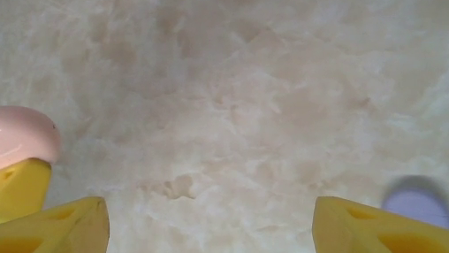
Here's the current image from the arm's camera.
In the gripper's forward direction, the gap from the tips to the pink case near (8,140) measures 7.7 cm.
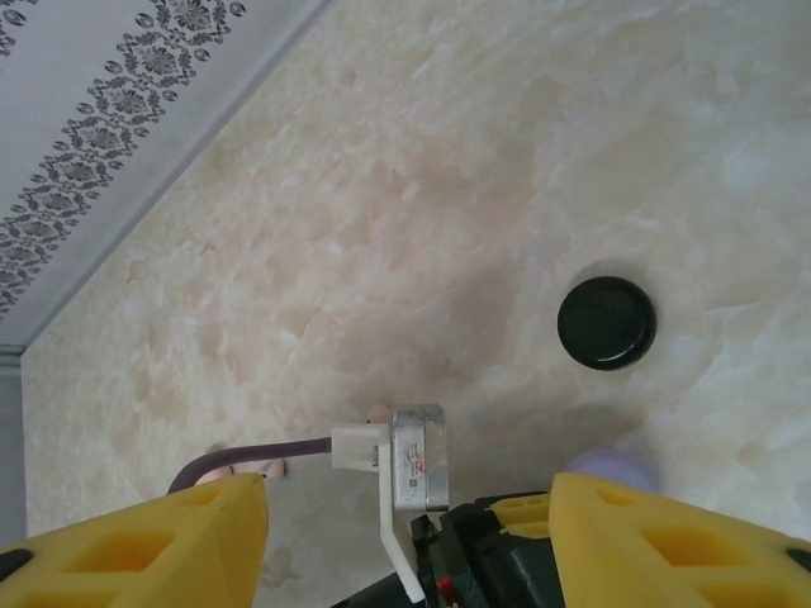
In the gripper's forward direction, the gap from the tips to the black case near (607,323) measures 15.5 cm.
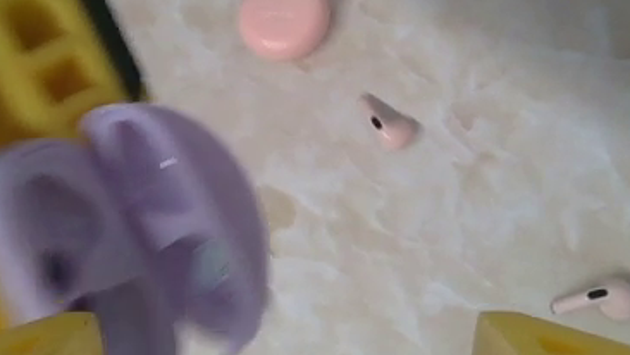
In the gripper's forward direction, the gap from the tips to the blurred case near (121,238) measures 2.2 cm.
